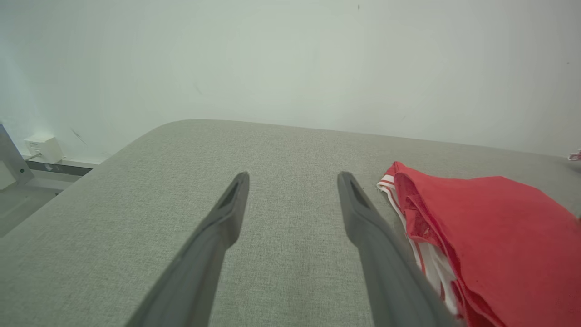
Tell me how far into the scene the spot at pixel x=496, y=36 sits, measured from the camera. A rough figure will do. 505 mm.
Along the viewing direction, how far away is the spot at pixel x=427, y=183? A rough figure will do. 244 mm.
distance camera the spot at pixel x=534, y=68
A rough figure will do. 530 mm.
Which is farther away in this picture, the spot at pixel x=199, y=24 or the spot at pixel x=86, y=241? The spot at pixel x=199, y=24.
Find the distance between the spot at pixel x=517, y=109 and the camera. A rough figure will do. 585 mm.
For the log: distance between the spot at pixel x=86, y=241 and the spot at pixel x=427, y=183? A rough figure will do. 362 mm.
